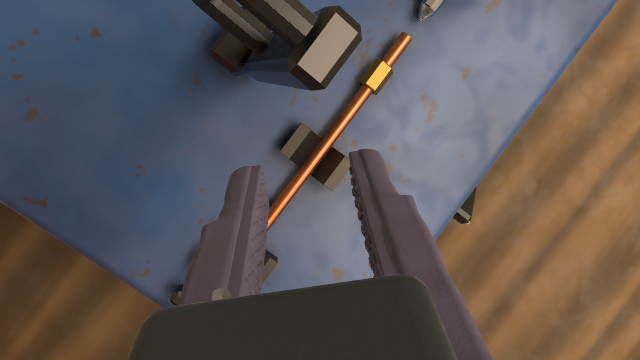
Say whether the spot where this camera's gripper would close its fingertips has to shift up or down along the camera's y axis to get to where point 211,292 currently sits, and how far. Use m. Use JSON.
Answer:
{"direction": "down", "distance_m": 0.025}

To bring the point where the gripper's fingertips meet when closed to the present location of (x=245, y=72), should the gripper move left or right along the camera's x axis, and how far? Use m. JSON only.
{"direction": "left", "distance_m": 0.041}

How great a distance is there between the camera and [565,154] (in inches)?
16.47

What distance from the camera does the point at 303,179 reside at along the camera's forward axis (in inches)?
11.21

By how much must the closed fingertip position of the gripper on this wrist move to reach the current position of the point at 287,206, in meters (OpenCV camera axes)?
(-0.016, 0.017, 0.126)

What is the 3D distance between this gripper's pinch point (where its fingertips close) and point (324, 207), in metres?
0.13

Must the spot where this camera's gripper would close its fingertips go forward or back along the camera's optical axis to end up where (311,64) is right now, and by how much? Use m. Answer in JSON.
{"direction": "back", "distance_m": 0.029}

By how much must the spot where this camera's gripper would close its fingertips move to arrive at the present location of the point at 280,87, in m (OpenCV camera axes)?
(-0.020, -0.056, 0.117)

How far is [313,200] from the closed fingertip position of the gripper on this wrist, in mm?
128

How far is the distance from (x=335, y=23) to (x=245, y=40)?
3.28 inches

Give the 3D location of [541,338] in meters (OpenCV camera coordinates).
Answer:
(0.208, 0.149, 0.437)

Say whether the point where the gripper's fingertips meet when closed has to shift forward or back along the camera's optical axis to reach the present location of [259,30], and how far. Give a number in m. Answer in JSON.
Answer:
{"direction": "forward", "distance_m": 0.041}

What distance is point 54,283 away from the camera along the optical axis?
0.38 metres

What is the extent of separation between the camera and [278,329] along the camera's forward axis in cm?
4.5

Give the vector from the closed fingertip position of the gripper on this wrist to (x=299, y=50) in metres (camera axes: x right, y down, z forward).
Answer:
(-0.002, -0.038, -0.029)

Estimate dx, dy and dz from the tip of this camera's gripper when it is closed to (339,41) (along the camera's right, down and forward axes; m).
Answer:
(0.010, -0.041, -0.029)

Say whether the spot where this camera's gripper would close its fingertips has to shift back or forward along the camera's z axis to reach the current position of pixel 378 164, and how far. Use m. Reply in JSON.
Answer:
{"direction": "back", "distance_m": 0.018}

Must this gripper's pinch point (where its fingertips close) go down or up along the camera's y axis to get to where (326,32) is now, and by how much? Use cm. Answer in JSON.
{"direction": "up", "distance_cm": 4.3}
